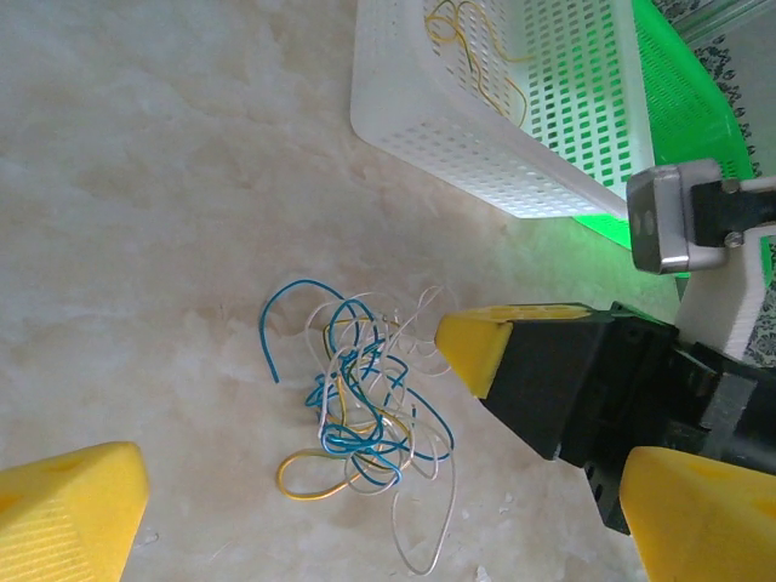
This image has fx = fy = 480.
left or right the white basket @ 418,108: Right.
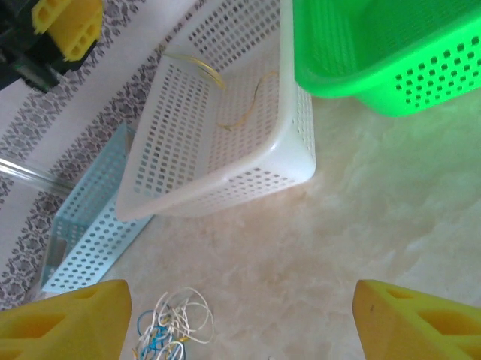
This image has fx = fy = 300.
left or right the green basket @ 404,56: Right.
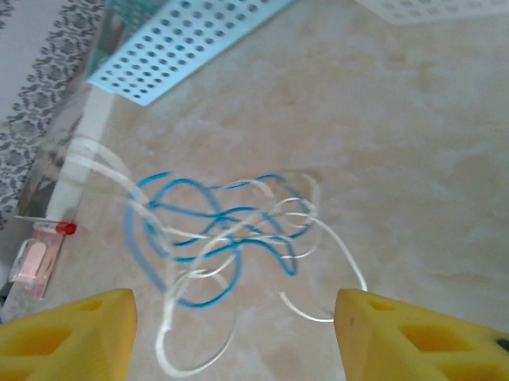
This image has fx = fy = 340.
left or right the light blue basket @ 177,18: Left.
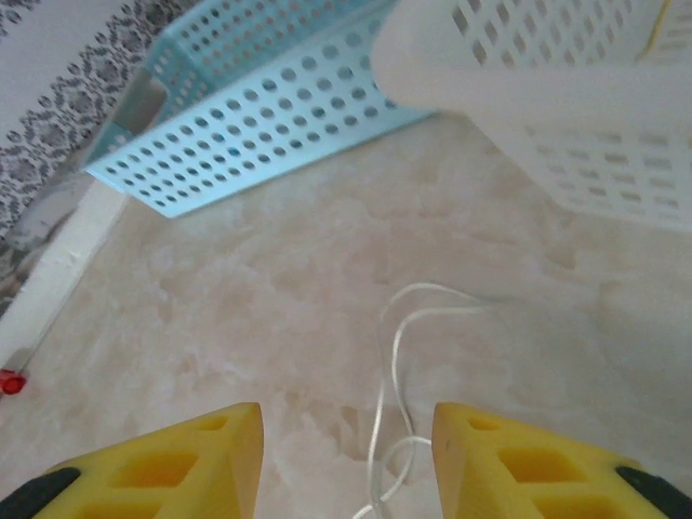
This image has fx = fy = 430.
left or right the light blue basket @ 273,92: Left.
